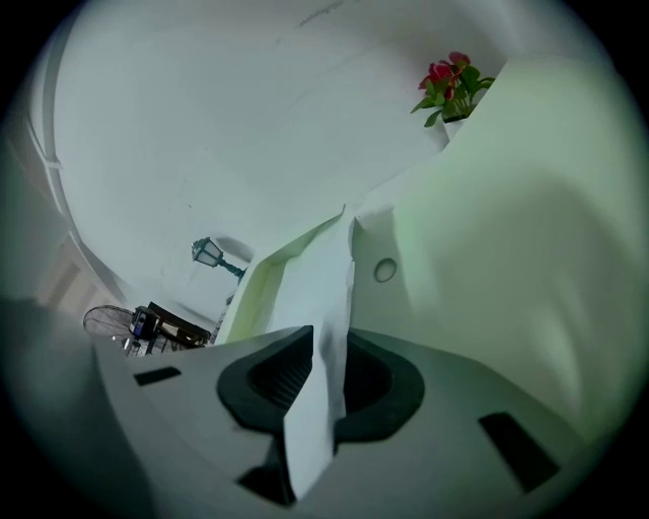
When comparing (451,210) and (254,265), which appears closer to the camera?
(451,210)

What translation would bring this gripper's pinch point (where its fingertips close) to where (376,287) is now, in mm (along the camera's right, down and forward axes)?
(63, -19, 53)

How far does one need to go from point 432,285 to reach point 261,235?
37.8cm

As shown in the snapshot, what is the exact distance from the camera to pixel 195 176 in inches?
10.23

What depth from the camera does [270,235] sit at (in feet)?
1.241

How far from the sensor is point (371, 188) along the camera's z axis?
0.280 m

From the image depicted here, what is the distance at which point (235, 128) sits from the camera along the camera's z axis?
0.662 feet

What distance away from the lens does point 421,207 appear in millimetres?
172

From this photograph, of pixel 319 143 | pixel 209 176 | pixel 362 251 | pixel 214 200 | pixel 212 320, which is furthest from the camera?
pixel 212 320

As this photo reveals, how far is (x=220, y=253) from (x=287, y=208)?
0.779ft

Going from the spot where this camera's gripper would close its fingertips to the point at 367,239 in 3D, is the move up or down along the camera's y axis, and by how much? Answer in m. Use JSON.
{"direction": "up", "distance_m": 0.075}

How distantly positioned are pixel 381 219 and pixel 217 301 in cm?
87.1

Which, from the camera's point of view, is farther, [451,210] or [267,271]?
[267,271]

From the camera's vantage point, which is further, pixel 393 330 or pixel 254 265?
pixel 254 265

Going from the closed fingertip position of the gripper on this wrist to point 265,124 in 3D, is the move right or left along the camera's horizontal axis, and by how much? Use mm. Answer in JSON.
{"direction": "left", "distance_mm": 95}

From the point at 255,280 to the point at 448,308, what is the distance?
283mm

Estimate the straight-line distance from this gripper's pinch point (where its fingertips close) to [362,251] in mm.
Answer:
123

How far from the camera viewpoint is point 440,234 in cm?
13.3

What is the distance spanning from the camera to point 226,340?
201mm

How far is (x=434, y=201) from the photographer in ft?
0.526

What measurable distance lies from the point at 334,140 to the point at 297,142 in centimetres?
6.3

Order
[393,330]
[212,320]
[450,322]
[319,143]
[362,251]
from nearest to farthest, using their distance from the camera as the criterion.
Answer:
[450,322], [393,330], [362,251], [319,143], [212,320]

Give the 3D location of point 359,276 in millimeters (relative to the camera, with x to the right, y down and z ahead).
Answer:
(42, 25, 182)

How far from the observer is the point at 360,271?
0.185 meters

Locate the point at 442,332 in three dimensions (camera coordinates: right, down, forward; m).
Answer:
(0.088, 0.058, 0.092)

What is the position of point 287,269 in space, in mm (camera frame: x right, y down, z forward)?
(-63, 22, 253)

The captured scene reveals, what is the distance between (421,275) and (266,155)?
1.002 ft
